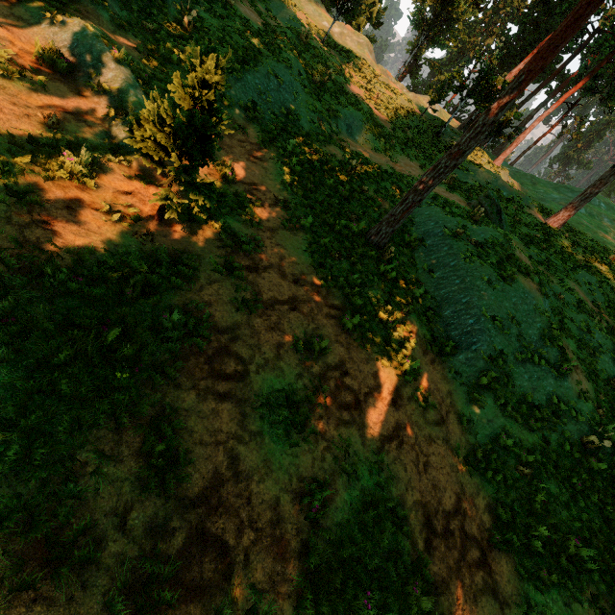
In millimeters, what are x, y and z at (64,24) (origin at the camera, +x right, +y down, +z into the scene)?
(-6337, -7391, 8031)

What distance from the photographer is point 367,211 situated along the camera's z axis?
524 inches

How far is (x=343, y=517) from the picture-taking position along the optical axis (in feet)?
18.4

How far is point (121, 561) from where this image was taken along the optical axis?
3.61 m

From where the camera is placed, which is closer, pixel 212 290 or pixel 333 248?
pixel 212 290

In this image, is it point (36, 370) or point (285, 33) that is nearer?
point (36, 370)

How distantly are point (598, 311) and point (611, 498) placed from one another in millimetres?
10915

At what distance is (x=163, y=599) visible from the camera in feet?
11.9

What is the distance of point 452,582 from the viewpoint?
20.0 feet

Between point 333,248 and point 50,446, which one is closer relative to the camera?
point 50,446

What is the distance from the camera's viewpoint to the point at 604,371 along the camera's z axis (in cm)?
1319

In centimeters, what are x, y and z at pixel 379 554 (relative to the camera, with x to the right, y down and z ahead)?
(129, 445, 553)

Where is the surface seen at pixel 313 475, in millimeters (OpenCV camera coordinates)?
(116, 3125, 5730)

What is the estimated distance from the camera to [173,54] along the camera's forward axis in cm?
1076

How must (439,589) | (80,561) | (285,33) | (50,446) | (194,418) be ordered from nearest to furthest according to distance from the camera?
(80,561), (50,446), (194,418), (439,589), (285,33)

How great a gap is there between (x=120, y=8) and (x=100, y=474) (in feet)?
47.3

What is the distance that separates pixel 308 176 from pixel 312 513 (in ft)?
37.2

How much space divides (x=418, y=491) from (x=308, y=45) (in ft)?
78.3

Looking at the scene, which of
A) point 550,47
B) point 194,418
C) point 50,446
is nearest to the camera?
point 50,446

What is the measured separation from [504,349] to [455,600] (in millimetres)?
7683

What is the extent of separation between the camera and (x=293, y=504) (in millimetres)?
5211

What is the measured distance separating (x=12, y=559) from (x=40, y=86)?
9.10m

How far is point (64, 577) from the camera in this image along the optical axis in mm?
3225
